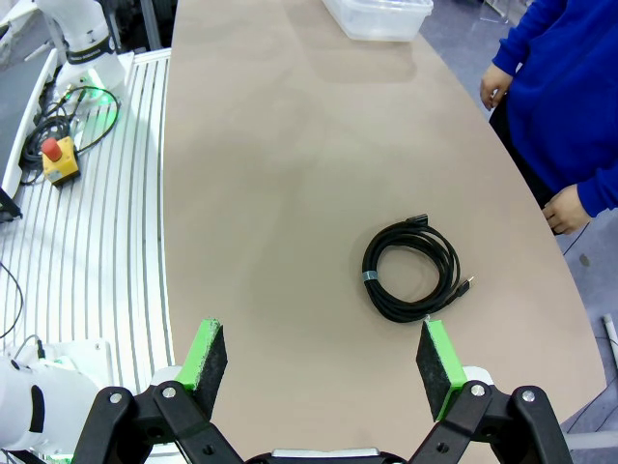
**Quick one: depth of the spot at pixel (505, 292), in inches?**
17.1

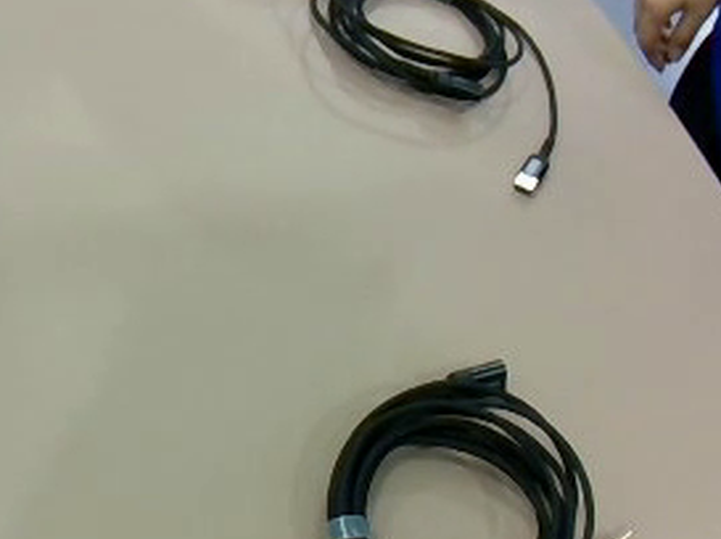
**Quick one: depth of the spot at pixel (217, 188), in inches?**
20.8

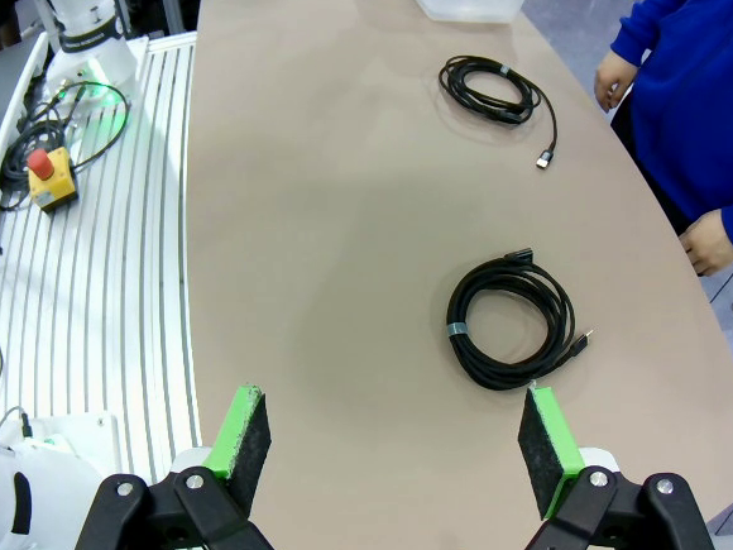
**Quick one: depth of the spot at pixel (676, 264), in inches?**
19.1

